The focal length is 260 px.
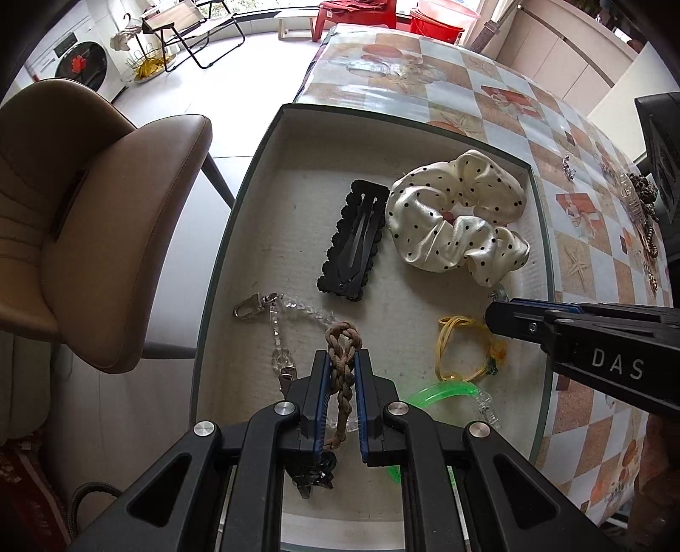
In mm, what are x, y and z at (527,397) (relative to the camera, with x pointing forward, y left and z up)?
(140, -130, -76)

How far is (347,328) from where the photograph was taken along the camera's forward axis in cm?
13.2

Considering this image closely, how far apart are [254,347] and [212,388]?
0.121 feet

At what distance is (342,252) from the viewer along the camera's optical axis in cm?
15.8

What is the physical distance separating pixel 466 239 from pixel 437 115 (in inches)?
6.51

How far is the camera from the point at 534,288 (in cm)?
15.6

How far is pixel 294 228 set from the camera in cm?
16.8

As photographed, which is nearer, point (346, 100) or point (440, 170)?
point (440, 170)

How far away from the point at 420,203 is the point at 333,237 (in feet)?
0.189

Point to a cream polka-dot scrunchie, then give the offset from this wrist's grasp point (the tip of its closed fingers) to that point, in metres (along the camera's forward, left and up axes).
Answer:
[459, 221], offset (0.013, -0.071, 0.076)

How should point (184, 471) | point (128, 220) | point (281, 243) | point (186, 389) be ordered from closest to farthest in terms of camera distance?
point (184, 471), point (281, 243), point (128, 220), point (186, 389)

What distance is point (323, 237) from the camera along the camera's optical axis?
16.8cm

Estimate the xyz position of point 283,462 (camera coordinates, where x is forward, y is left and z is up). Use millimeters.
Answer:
(63, 17, -50)

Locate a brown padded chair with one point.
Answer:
(85, 221)

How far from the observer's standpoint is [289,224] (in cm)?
16.9

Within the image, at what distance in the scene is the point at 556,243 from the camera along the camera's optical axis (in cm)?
18.7

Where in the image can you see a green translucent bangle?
(446, 391)

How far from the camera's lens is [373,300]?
0.159 m

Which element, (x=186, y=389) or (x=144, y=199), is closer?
(x=144, y=199)

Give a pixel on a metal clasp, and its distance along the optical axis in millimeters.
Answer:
(248, 306), 153 millimeters

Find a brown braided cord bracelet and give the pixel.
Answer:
(343, 374)

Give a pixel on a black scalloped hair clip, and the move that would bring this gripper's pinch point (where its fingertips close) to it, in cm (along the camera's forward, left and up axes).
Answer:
(353, 242), offset (3.0, -0.7, 6.4)

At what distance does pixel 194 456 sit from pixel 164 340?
0.837 metres
